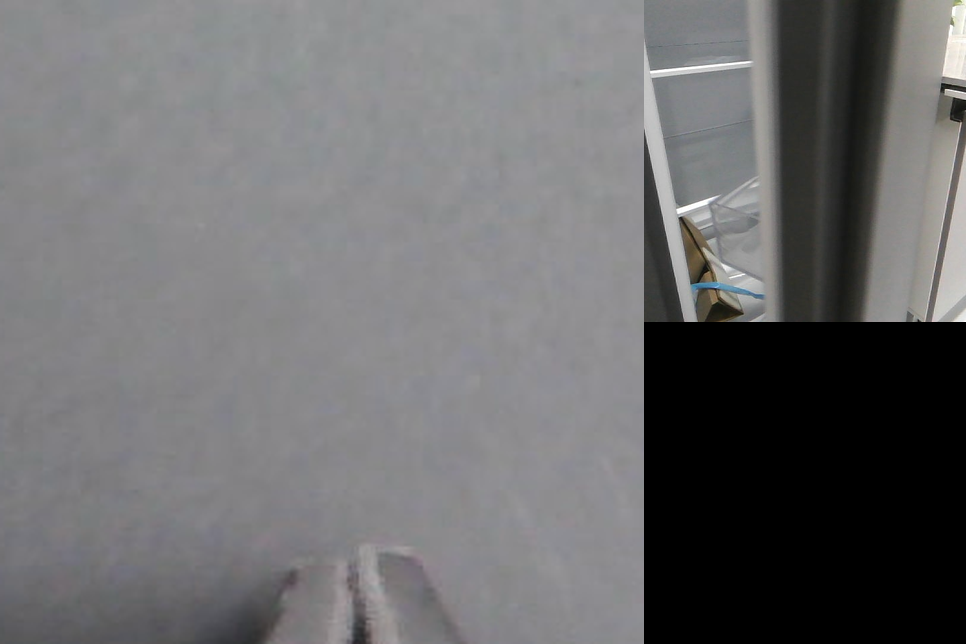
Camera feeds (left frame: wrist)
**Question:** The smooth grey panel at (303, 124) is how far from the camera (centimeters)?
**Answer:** Close to 12.0 centimeters.

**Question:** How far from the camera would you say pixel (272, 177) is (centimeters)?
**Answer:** Close to 11.8 centimeters.

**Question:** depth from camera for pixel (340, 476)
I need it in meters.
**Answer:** Estimated at 0.115 meters.

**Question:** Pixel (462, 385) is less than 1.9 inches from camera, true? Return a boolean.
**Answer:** false

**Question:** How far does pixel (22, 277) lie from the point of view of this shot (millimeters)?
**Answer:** The camera is 111 millimeters from pixel (22, 277).

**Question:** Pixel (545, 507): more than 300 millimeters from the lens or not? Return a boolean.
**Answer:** false

